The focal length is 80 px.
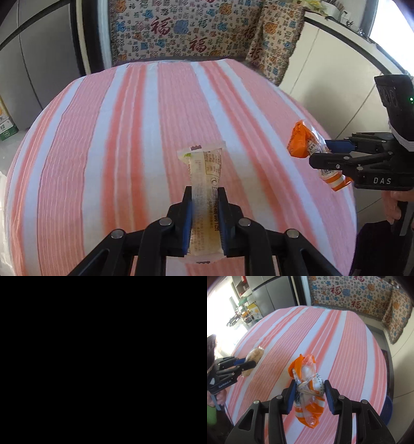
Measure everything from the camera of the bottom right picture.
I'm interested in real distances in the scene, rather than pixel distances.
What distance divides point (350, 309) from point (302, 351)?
2.972ft

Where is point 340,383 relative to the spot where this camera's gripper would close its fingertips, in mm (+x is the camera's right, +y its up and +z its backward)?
(65, -11, -27)

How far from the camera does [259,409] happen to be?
0.055m

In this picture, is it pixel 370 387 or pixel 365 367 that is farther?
pixel 365 367

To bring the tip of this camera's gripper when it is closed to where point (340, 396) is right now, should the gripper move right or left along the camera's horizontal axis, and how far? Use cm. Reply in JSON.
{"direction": "right", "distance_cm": 3.2}

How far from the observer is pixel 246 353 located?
23.9 centimetres

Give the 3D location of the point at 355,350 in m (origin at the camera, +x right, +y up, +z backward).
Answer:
(0.125, 0.030, -0.187)

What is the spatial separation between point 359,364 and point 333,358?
2.70 inches

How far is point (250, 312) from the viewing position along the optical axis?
3.831 feet

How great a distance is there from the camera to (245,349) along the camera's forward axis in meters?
0.254

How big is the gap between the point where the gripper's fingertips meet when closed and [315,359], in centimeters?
7.6

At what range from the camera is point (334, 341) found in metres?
0.211

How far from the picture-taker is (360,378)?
0.494 feet

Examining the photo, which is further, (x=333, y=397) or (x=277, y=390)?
(x=277, y=390)

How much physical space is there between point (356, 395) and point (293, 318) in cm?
33.9

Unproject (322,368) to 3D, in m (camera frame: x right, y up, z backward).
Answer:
(0.029, -0.015, -0.180)

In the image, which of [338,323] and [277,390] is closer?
[277,390]

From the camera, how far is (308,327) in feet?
0.814

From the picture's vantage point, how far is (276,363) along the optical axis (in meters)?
0.198

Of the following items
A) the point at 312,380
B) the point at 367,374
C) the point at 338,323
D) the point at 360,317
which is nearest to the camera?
the point at 312,380

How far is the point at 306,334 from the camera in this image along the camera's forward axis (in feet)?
0.770

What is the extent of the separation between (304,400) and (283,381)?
94 millimetres

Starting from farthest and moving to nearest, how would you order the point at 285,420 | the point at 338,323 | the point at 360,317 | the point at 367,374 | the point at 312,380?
the point at 360,317, the point at 338,323, the point at 367,374, the point at 285,420, the point at 312,380

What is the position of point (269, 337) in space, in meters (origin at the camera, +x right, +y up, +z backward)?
(-0.147, 0.090, -0.260)

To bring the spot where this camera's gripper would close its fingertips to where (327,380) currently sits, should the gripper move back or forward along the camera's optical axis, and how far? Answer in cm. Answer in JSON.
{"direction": "back", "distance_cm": 2.0}

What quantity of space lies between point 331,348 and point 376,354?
0.143 meters

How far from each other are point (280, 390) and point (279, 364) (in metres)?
0.066
